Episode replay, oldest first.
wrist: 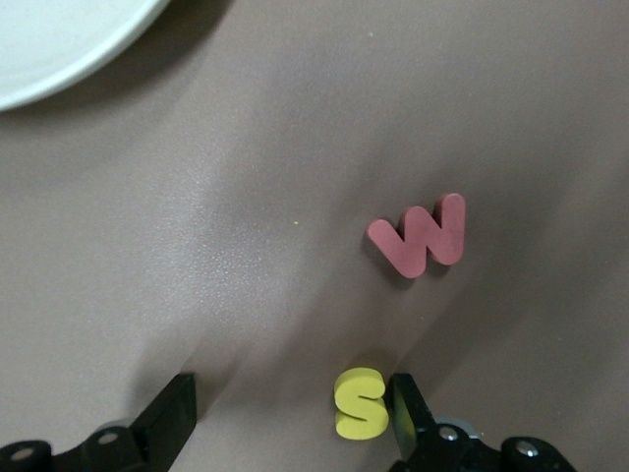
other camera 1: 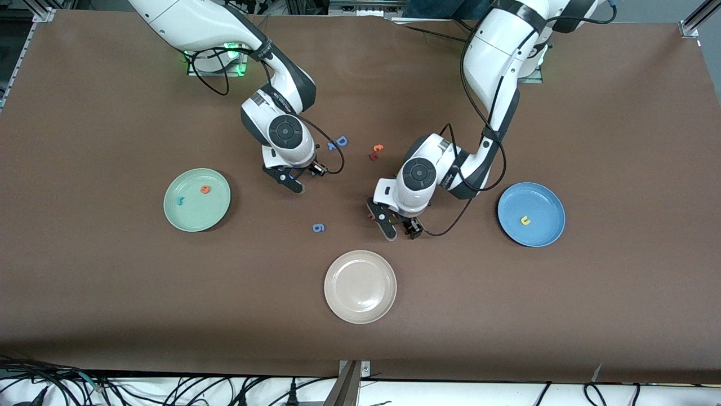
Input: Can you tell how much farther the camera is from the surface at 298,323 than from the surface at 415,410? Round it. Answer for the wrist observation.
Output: 0.02 metres.
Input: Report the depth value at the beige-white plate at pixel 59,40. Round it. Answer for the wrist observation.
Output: 0.12 metres.
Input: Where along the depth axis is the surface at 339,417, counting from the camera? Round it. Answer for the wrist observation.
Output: 0.14 metres.
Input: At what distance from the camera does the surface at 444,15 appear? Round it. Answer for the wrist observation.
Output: 0.13 metres.
